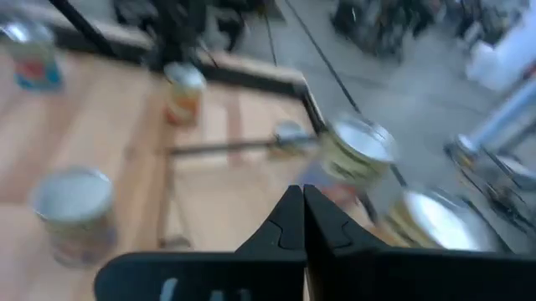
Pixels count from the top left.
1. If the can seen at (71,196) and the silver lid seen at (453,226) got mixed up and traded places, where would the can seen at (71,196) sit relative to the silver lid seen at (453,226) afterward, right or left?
right
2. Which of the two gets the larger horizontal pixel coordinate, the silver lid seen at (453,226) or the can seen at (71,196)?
the silver lid
